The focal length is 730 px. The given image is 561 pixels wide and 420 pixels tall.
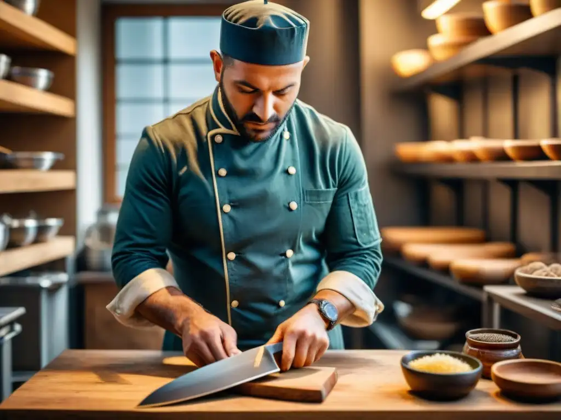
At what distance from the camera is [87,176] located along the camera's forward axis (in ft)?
15.4

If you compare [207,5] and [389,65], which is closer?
[389,65]

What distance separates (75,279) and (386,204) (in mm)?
1919

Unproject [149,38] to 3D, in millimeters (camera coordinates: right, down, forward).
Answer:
(-920, -1208, 5090)

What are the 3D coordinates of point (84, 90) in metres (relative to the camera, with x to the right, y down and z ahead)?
(-1.24, -0.76, 4.59)

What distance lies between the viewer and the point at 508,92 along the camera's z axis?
3236 millimetres

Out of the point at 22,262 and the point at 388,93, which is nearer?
the point at 22,262

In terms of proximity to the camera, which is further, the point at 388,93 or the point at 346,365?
the point at 388,93

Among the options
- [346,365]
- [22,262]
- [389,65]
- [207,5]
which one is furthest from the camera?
[207,5]

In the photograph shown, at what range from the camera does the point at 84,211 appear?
4590 mm

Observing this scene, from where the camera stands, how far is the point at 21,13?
3.51 m

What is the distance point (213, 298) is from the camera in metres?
1.83

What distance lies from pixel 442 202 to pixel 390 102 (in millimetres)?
640

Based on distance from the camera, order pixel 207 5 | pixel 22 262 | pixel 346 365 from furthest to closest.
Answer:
pixel 207 5, pixel 22 262, pixel 346 365

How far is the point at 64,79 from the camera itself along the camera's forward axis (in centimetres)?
439

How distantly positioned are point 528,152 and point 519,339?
1083 mm

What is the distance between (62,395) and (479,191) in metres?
2.66

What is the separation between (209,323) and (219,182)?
14.9 inches

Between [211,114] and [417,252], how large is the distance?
173cm

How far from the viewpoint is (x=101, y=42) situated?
16.4ft

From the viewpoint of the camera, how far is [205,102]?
1882 millimetres

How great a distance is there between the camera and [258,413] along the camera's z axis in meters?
1.28

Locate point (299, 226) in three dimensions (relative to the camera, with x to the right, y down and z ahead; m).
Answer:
(0.05, 0.04, 1.77)
